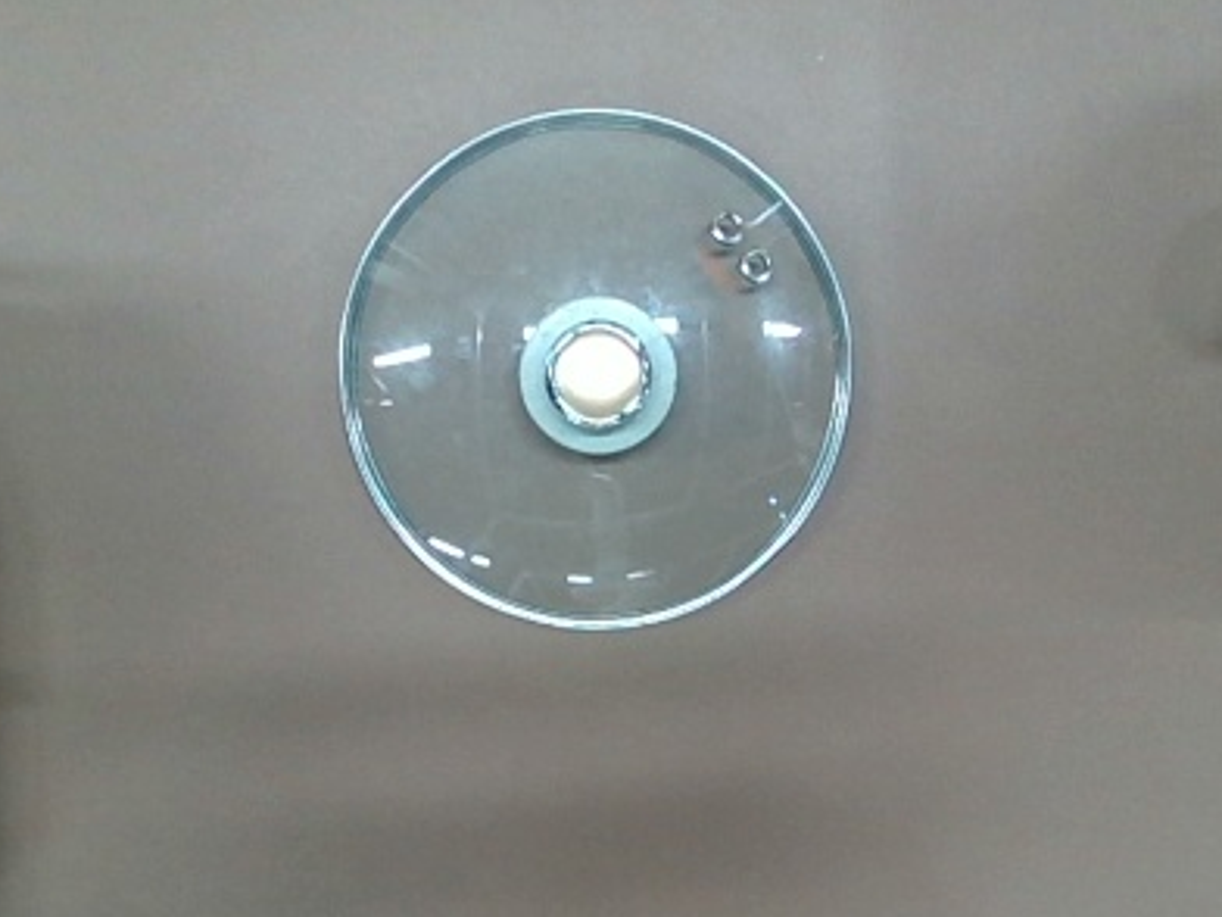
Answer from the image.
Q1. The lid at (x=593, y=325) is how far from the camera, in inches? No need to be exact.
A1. 21 in.

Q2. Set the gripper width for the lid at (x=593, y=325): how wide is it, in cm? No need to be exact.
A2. 24 cm.

